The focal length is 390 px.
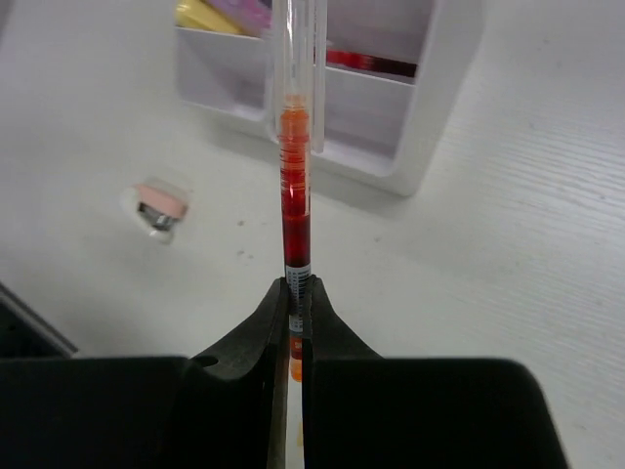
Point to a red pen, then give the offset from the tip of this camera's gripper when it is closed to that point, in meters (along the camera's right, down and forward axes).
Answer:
(295, 195), offset (-0.001, -0.033, -0.024)

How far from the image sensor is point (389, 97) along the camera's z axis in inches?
9.03

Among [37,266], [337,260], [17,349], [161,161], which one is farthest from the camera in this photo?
[37,266]

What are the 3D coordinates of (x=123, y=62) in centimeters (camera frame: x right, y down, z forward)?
(-22.2, -20.4, 44.4)

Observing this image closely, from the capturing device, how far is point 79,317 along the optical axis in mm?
434

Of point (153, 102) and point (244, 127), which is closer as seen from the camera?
point (244, 127)

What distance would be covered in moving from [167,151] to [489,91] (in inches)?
12.03

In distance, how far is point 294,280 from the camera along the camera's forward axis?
0.451ft

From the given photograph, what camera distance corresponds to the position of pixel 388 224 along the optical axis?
0.962 feet

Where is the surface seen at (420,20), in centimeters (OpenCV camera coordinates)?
(6.3, -12.9, 22.7)

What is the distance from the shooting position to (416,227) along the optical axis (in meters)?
0.284

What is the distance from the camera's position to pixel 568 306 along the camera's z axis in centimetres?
23.9

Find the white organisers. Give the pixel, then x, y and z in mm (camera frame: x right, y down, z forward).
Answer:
(439, 98), at (79, -87, 241)

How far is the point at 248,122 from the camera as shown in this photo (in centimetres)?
28.5

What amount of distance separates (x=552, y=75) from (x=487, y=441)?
0.969ft

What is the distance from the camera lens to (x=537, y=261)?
249mm

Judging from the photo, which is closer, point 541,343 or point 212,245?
point 541,343

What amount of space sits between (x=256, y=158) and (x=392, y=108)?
5.78 inches

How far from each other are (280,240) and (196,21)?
0.177m
